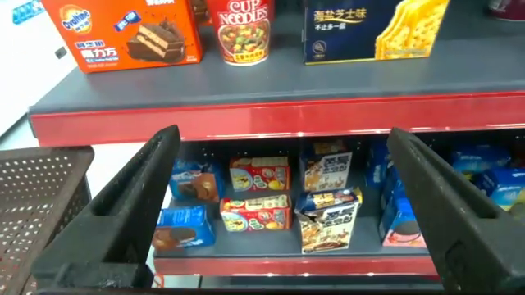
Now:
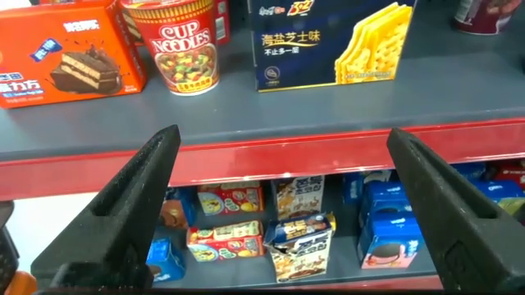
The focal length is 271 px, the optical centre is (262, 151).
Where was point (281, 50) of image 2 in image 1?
[330, 25]
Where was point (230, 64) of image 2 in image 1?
[278, 41]
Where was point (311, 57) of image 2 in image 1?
[355, 33]
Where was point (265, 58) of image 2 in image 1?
[314, 33]
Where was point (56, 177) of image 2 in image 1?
[132, 128]
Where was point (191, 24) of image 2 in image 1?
[255, 0]
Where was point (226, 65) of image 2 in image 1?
[275, 42]
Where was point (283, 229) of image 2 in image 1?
[312, 200]
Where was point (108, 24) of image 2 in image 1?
out of view
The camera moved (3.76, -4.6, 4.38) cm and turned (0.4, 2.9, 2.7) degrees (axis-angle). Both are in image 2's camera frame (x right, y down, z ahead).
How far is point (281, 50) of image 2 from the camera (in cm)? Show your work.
In image 1: (330, 25)
Lens distortion: small
With the camera's turn undone = (330, 25) rotated by (-0.4, -2.9, -2.7) degrees = (310, 26)
Disparity in x = 310 - 281 = 29 px
Pixels from centre = 310 - 262 = 48 px
Depth = (focal length × move right - pixels from centre × move ahead) / disparity = (271 × 3.76 - 48 × 4.38) / 29 = (1018.96 - 210.24) / 29 = 808.72 / 29 = 27.9 cm
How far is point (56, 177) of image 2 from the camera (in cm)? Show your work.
In image 1: (132, 128)
Lens distortion: small
With the camera's turn undone = (132, 128) rotated by (-0.4, -2.9, -2.7) degrees = (114, 136)
Disparity in x = 114 - 56 = 58 px
Pixels from centre = 114 - 262 = -148 px
Depth = (focal length × move right - pixels from centre × move ahead) / disparity = (271 × 3.76 - (-148) × 4.38) / 58 = (1018.96 - (-648.24)) / 58 = 1667.2 / 58 = 28.7 cm
